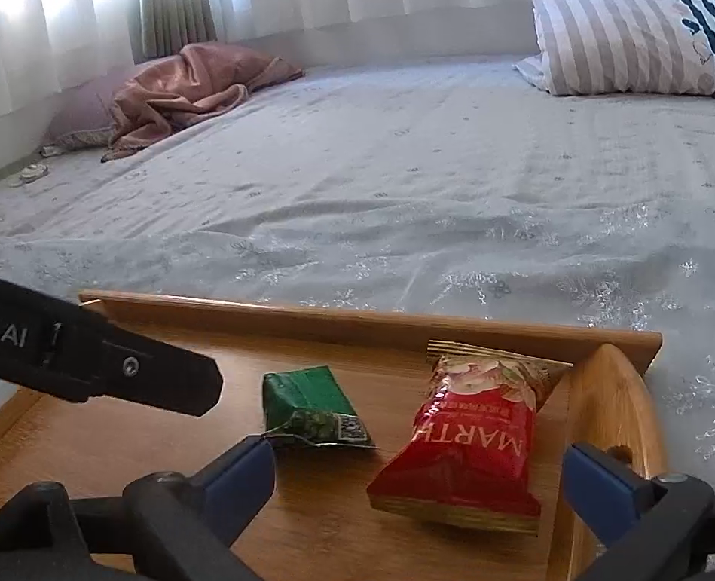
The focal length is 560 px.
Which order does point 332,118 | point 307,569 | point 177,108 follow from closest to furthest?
point 307,569
point 332,118
point 177,108

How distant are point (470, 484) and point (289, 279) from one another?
237 mm

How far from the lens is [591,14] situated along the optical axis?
2.968 ft

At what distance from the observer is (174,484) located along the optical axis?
9.3 centimetres

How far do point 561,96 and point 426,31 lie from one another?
2.243ft

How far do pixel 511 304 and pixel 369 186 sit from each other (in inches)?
10.92

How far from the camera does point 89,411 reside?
0.937 ft

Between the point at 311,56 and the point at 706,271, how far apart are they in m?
1.51

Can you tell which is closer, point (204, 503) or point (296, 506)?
point (204, 503)

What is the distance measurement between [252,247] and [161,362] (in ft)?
0.92

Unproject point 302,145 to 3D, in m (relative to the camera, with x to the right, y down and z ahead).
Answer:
(-0.080, -0.205, 0.777)

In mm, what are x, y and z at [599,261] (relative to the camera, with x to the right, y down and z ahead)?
(148, -19, 323)

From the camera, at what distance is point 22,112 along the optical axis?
1.17 m

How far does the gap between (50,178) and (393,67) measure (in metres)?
0.90

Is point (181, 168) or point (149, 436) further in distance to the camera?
point (181, 168)

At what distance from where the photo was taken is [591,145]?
0.62 metres

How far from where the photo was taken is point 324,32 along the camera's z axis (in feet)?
5.05

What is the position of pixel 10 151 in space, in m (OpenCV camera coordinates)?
(-0.866, -0.345, 1.169)

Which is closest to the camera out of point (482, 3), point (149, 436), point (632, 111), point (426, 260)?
point (149, 436)

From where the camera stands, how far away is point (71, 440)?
265 mm

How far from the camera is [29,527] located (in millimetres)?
76

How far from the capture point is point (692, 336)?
25.8 centimetres

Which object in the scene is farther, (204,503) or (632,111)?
(632,111)
